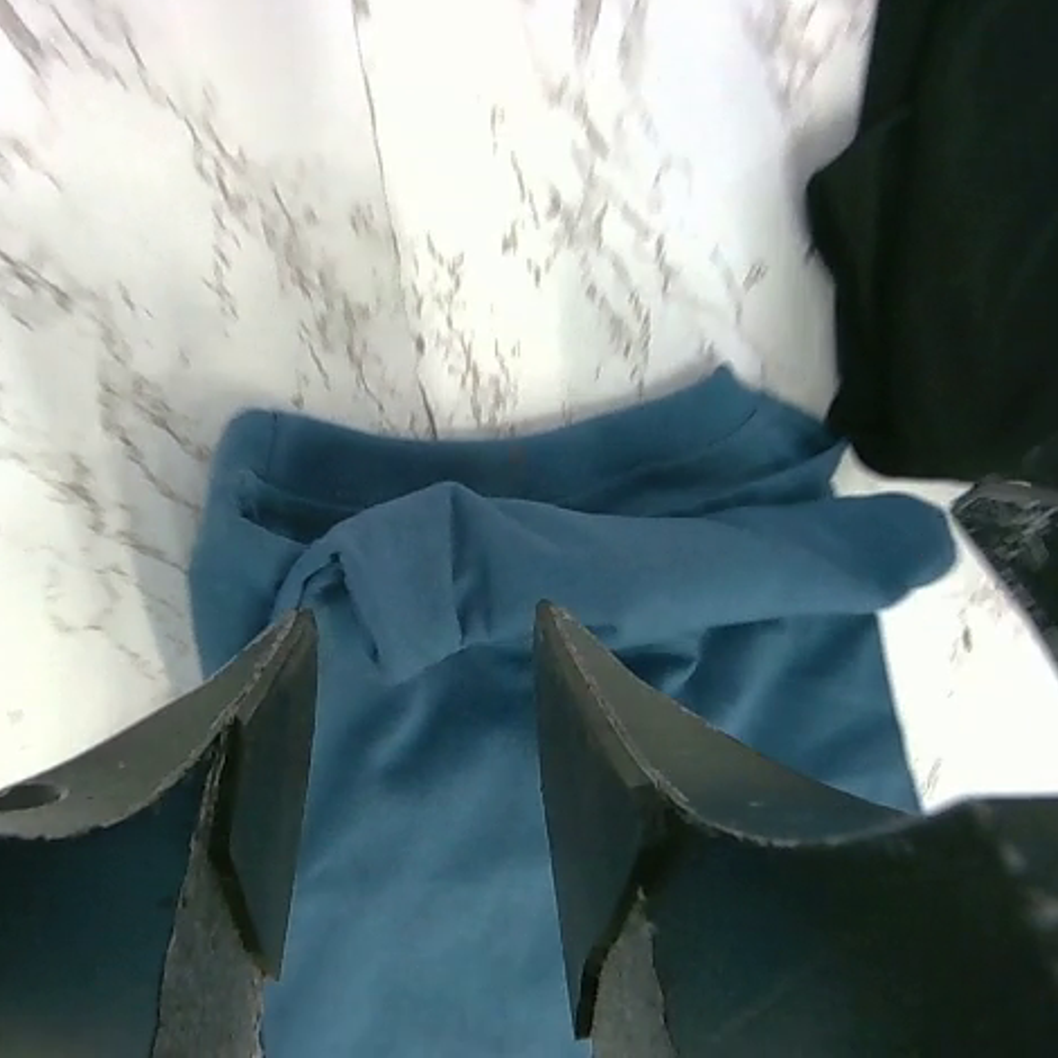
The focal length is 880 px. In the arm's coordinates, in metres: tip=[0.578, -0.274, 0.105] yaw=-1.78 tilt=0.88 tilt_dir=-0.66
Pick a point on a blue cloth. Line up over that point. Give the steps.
Blue cloth: pixel (401, 849)
Going straight down, the gripper lands at: (337, 591)
Error right in the picture ≈ 0.020 m
Error up in the picture ≈ -0.067 m
Picture right, in the arm's axes = (cos(yaw), sin(yaw)) = (cos(-1.78), sin(-1.78)) = (-0.208, -0.978)
Picture up, in the arm's axes = (-sin(yaw), cos(yaw)) = (0.978, -0.208)
Move = error right · picture right + error up · picture up = 0.020 · (-0.208, -0.978) + (-0.067) · (0.978, -0.208) = (-0.070, -0.006) m
Target = tip + move = (0.578, -0.274) + (-0.070, -0.006) = (0.508, -0.280) m
Distance to move = √((-0.070)² + (-0.006)²) = 0.070 m
Lined up before the move (within 0.02 m)? 0.070 ≥ 0.02, so no
